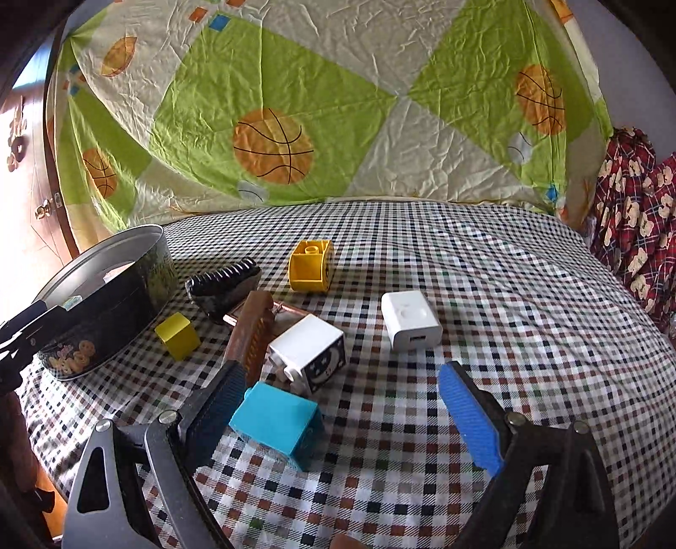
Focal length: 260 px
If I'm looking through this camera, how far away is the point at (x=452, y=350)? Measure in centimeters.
Approximately 18.0 centimeters.
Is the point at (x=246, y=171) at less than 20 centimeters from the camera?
nope
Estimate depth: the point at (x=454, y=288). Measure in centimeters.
24.4 centimeters, roughly.
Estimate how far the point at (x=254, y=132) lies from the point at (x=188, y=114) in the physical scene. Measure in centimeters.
That's roughly 16.2 centimeters.
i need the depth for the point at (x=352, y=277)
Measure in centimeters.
Looks like 27.3 centimeters.
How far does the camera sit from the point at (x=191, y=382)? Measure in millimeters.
Looks like 164 millimeters.
